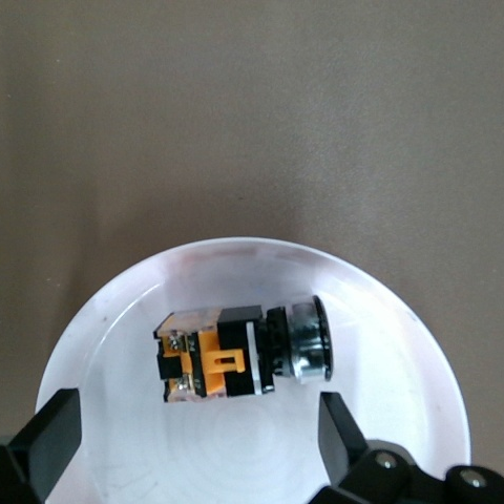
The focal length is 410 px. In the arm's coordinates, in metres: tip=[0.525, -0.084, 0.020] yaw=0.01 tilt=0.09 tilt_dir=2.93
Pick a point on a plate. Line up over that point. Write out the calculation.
Plate: pixel (231, 450)
Where the gripper would land: (212, 374)
Offset right in the picture ≈ 0.009 m
Offset up in the picture ≈ -0.035 m
Picture right, in the arm's axes = (cos(yaw), sin(yaw)) = (cos(0.01), sin(0.01)) = (1.000, 0.010)
Picture up, in the arm's axes = (-sin(yaw), cos(yaw)) = (-0.010, 1.000)
Move = offset right · picture right + offset up · picture up = 0.009 · (1.000, 0.010) + (-0.035) · (-0.010, 1.000) = (0.009, -0.035) m
Goal = tip + move = (0.525, -0.084) + (0.009, -0.035) = (0.534, -0.119) m
Distance to move = √(0.009² + (-0.035)²) = 0.036 m
Lined up before moving (within 0.02 m)? 0.036 ≥ 0.02, so no
